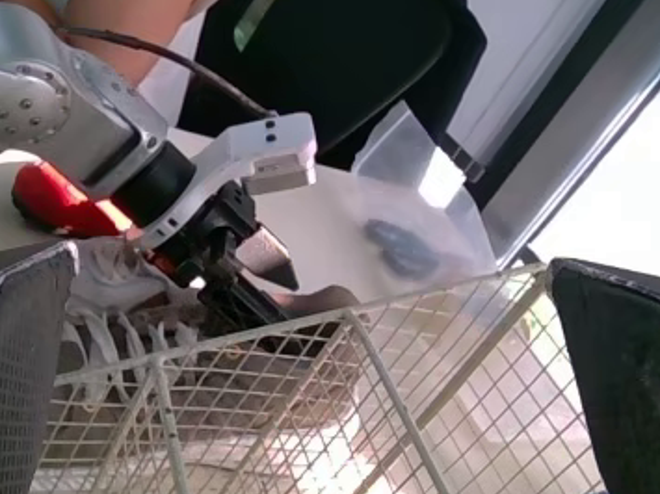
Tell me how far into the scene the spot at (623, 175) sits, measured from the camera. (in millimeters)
1211

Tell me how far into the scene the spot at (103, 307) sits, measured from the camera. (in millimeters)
426

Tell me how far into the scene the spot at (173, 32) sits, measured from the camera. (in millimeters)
858

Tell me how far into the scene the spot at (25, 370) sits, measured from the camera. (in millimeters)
82

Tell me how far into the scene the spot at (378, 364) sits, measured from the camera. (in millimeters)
323

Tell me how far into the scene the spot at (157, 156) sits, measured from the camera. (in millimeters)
398

